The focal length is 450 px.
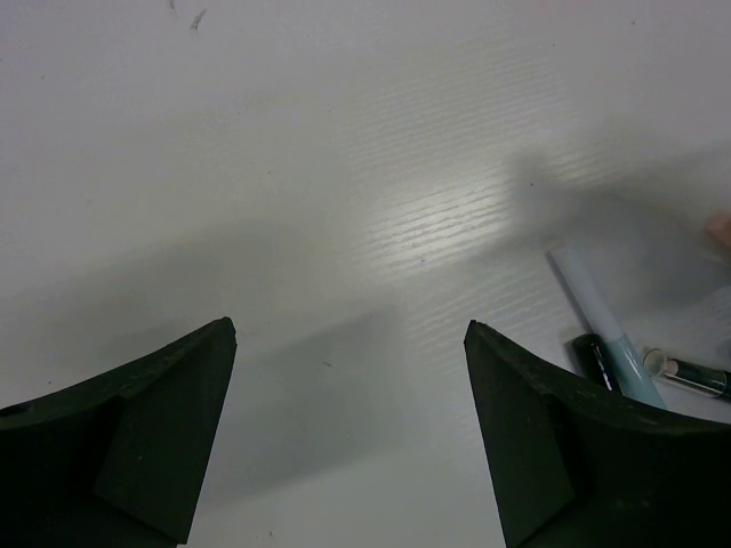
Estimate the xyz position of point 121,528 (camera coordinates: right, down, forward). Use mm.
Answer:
(-47, 48, 84)

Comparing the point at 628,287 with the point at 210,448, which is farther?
the point at 628,287

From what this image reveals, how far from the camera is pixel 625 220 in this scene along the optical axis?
238 millimetres

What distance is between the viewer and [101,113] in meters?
0.213

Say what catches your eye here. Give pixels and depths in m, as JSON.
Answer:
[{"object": "counter", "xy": [343, 137], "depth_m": 0.223}]

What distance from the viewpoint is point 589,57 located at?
0.763 ft

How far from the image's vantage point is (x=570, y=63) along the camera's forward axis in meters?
0.232

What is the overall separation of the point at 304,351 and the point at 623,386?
0.170m

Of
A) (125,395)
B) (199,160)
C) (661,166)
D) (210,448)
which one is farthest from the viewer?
(661,166)

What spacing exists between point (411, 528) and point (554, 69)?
252mm

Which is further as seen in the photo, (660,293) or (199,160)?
(660,293)

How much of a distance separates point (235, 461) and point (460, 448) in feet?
0.382

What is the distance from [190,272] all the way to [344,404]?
10.2 cm

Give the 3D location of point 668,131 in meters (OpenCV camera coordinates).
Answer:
(0.161, -0.077, 0.238)

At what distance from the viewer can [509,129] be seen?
23.1 cm

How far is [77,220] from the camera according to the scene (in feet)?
0.701

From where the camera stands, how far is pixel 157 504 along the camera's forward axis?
0.097 m

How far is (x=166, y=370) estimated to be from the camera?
10.1cm
